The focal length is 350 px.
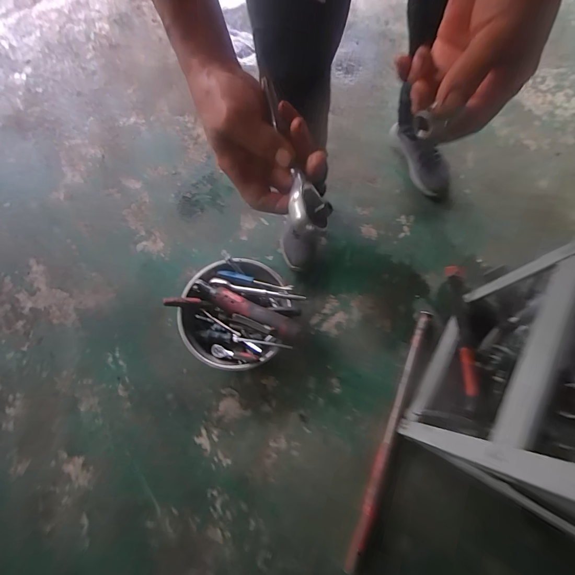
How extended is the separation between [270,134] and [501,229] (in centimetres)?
95.0

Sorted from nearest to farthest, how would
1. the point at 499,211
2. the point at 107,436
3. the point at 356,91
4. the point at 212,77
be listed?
the point at 212,77 → the point at 107,436 → the point at 499,211 → the point at 356,91

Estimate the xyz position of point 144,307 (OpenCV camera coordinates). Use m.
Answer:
(-0.376, 0.052, 0.924)

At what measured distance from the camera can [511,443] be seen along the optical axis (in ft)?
1.343

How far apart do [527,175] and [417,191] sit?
0.359m

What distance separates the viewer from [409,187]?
1.044 metres

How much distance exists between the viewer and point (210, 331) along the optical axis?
2.813ft

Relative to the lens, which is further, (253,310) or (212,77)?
(253,310)

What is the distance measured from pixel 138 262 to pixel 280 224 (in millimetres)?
406

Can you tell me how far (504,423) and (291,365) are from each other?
0.513 meters

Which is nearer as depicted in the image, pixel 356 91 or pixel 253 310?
pixel 253 310

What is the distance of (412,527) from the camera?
0.775 meters

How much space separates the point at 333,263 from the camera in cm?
97.9

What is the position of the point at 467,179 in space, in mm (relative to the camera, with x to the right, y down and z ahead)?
(534, -322, 1041)

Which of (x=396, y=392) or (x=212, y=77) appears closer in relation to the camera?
(x=212, y=77)

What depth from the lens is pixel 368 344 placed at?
89.9 centimetres

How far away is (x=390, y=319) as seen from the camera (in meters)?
0.910

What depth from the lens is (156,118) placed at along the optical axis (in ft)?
3.706

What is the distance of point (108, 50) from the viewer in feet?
3.945

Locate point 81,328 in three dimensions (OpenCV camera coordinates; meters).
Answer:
(-0.530, 0.105, 0.901)

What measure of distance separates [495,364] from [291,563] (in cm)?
58.6

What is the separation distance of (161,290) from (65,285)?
270 mm

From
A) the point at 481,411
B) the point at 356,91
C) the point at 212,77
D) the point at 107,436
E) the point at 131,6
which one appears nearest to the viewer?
the point at 212,77
